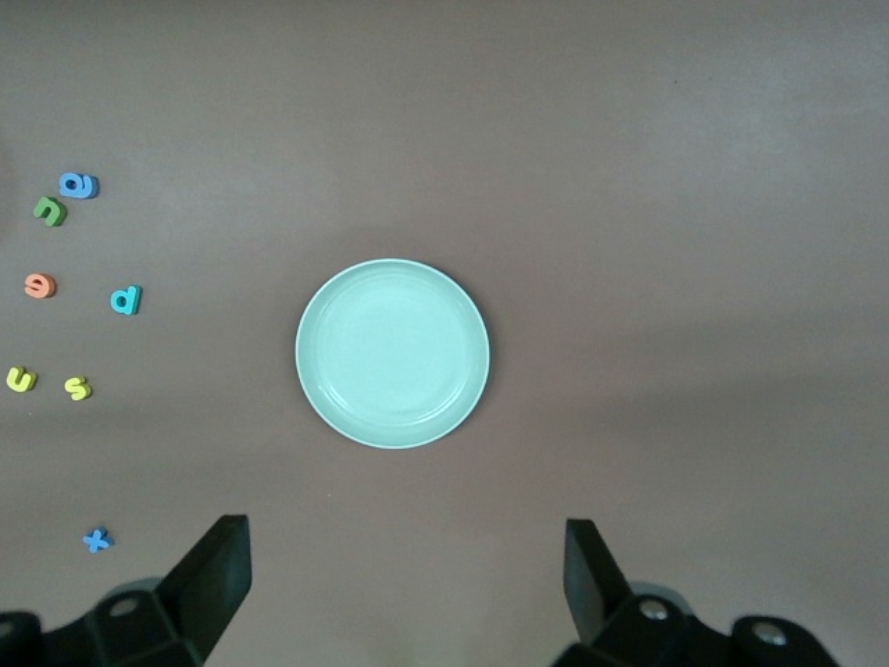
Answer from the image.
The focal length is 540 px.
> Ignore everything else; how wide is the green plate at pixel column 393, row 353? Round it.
Approx. 20cm
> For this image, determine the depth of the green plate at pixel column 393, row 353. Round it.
Approx. 57cm
